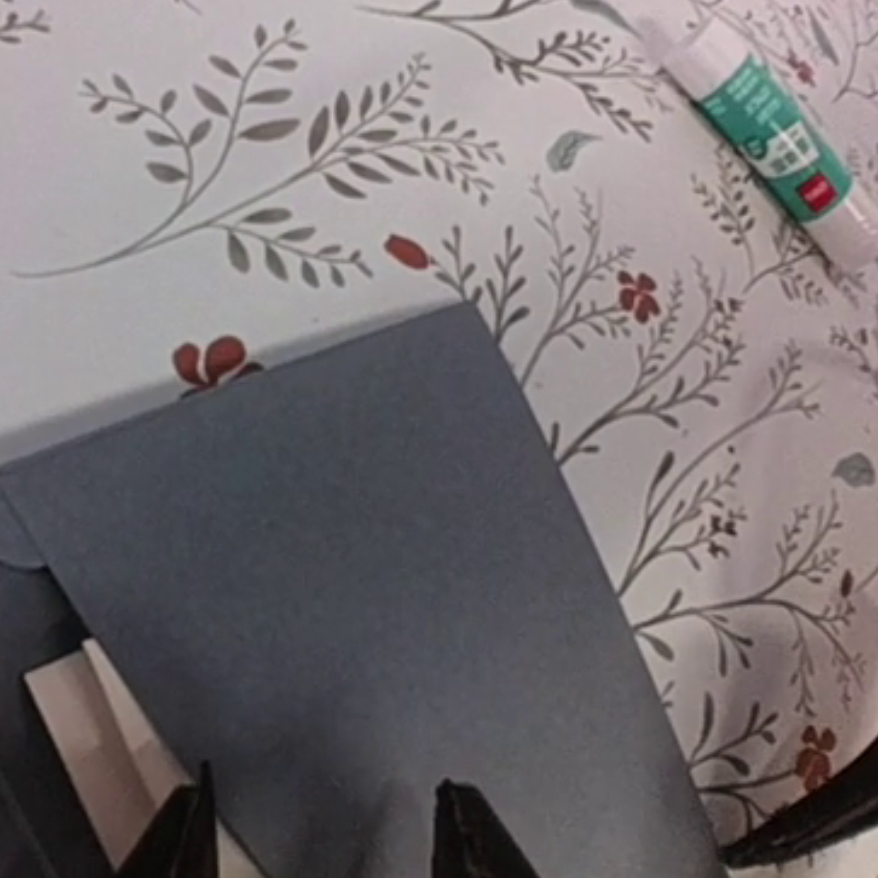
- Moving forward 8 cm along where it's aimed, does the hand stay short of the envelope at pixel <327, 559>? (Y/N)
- N
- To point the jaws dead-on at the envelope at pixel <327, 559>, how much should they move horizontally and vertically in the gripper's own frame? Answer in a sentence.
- You'd go 0.0 cm right and 1.5 cm up.
